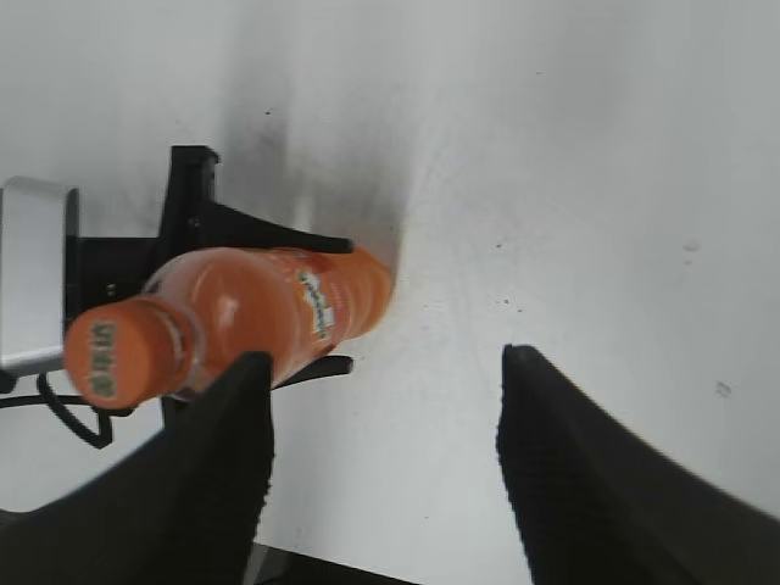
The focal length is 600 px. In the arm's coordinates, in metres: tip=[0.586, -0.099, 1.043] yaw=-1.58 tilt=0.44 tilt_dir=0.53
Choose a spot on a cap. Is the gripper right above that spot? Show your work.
Cap: at (128, 352)
Spot straight below the gripper: (478, 289)
Error right in the image ~ -0.078 m
Error up in the image ~ 0.000 m
Image right, in the arm's axes = (cos(yaw), sin(yaw)) = (cos(-1.58), sin(-1.58)) = (-0.009, -1.000)
Image up, in the arm's axes = (-sin(yaw), cos(yaw)) = (1.000, -0.009)
Move = error right * image right + error up * image up = -0.078 * (-0.009, -1.000) + 0.000 * (1.000, -0.009) = (0.001, 0.078) m
Target = tip + move = (0.586, -0.099) + (0.001, 0.078) = (0.587, -0.021) m
Distance to move = sqrt(0.001**2 + 0.078**2) = 0.078 m
Lined up (within 0.02 m)? 0.078 >= 0.02, so no
